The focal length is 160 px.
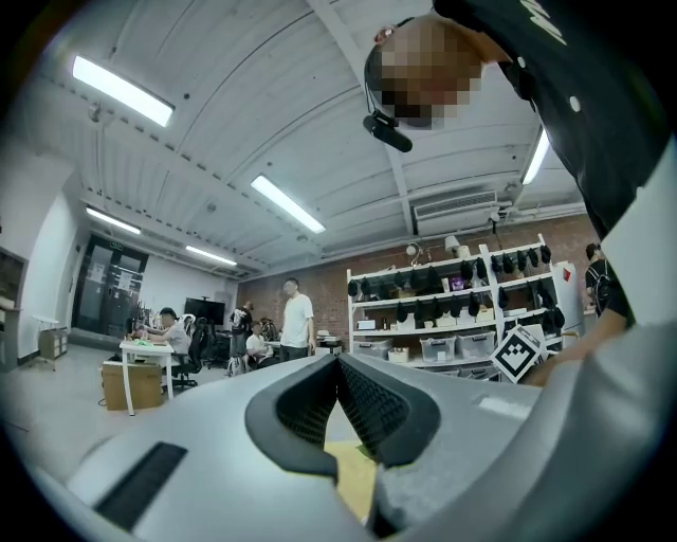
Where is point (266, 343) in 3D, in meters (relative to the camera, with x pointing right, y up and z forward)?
(-1.454, -1.431, 2.957)

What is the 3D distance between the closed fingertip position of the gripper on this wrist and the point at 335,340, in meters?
2.84

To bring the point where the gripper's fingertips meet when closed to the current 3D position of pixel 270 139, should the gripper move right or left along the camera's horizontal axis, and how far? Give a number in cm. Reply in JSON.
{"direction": "left", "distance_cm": 71.7}

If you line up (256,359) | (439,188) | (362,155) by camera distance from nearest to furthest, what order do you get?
(362,155) < (439,188) < (256,359)

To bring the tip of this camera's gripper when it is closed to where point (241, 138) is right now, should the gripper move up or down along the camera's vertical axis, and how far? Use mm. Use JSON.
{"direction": "up", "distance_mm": 1487}

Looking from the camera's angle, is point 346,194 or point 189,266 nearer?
point 346,194

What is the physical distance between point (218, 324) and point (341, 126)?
5747 millimetres

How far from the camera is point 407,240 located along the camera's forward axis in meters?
2.86

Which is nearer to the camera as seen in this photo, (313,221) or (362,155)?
(362,155)

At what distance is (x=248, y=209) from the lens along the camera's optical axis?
7.001 feet

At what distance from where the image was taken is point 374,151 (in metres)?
1.54

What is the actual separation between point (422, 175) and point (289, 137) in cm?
170.1

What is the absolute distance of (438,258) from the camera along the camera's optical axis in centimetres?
259.7

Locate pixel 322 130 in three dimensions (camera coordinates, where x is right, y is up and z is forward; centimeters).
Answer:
(-15.7, 144.5, 130.6)

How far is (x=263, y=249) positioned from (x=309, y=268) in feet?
4.00

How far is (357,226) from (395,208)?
0.79m

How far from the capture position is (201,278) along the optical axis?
4.08m

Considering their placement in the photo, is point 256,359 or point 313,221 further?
point 256,359

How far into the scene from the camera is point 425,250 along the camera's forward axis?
2650 mm

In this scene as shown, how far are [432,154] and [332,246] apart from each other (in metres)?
2.69

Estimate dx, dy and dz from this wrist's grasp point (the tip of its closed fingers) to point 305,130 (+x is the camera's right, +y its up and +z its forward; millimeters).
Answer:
(-335, 1497, 1181)

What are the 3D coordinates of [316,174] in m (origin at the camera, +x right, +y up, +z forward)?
(-0.264, 1.263, 1.844)

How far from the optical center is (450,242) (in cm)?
201.9

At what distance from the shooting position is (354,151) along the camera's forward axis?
5.089 ft

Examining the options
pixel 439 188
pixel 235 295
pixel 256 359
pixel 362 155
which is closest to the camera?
pixel 362 155

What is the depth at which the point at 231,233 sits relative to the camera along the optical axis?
299.4 cm

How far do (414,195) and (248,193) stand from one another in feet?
7.78
